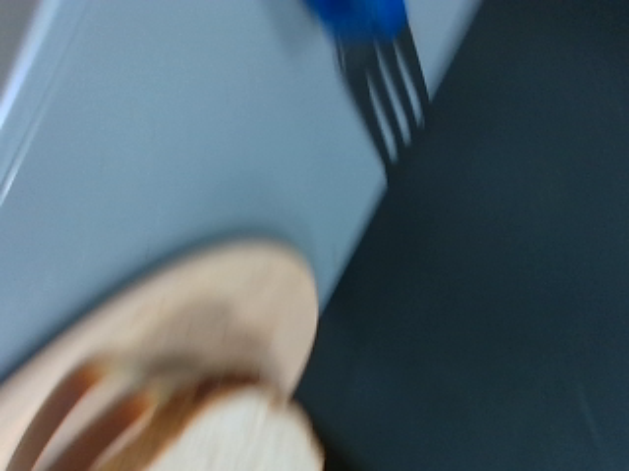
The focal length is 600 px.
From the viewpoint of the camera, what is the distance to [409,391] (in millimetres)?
440

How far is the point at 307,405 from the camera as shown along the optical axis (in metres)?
0.487

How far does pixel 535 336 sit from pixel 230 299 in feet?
0.783

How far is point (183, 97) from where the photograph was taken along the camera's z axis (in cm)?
21.6

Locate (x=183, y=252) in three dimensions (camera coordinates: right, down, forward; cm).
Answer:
(-5.7, 0.8, 24.3)

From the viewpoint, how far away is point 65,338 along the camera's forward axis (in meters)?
0.207

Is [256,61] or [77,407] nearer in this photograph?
[77,407]

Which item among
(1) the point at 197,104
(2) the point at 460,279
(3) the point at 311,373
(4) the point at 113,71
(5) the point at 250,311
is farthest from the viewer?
(3) the point at 311,373

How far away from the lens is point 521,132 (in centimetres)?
44.3

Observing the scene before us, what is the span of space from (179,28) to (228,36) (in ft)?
0.066

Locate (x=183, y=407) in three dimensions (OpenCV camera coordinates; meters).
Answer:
(-0.045, 0.056, 0.196)

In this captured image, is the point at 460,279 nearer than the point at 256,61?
No

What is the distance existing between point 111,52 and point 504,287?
1.032 feet

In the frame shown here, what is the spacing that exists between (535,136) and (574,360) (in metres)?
0.160

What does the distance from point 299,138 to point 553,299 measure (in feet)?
0.755

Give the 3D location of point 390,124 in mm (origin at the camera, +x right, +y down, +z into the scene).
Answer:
(33, -54, 299)

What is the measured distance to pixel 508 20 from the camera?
0.469m

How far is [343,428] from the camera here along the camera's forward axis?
46.3 centimetres

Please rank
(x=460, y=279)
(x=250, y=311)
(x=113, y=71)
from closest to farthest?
(x=113, y=71) → (x=250, y=311) → (x=460, y=279)

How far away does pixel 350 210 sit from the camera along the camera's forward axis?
307 mm

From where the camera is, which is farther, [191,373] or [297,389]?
[297,389]

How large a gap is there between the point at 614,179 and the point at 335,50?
23.9cm

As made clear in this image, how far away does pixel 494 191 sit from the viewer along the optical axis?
1.457 ft
